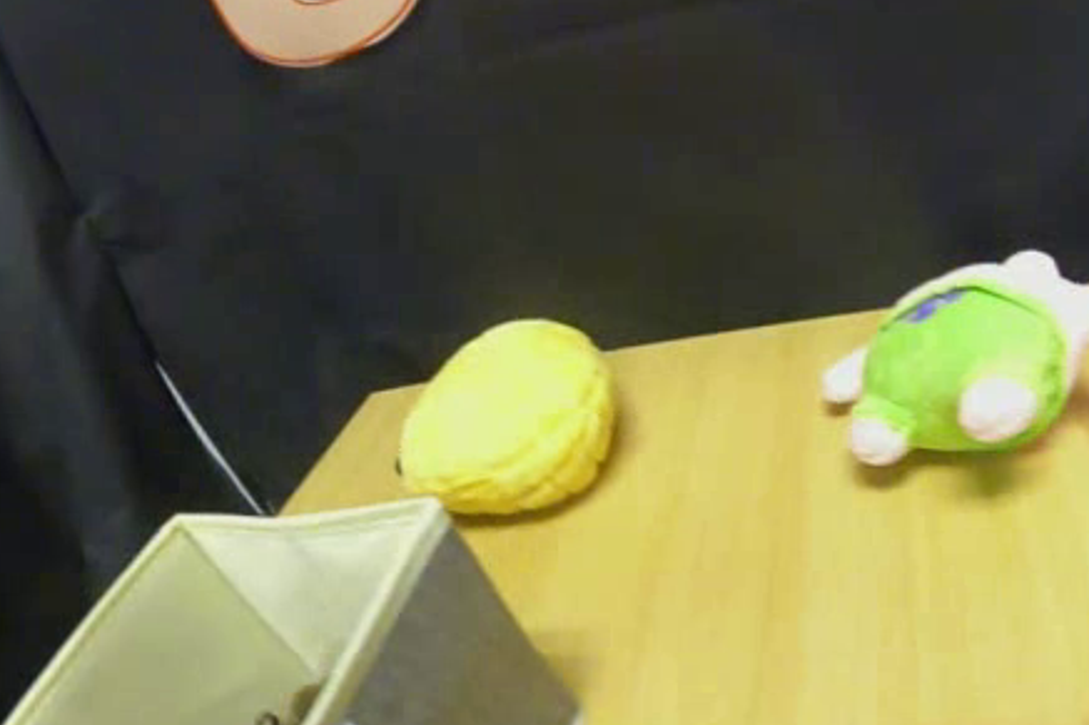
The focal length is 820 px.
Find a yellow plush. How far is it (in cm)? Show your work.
Position in the image: (509, 417)
Edge pixels: (404, 421), (616, 421)
Size in pixels = 616 − 404 = 212 px
Real size ≈ 14.8 cm
Distance from the camera = focal length × real size / size in pixels = 820 × 14.8 / 212 = 57.2 cm
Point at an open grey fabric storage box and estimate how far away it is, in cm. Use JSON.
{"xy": [424, 708], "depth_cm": 29.3}
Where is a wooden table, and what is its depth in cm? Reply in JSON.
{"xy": [898, 634], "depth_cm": 39.5}
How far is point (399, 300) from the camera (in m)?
0.856
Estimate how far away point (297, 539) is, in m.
0.350
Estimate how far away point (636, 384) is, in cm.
69.6
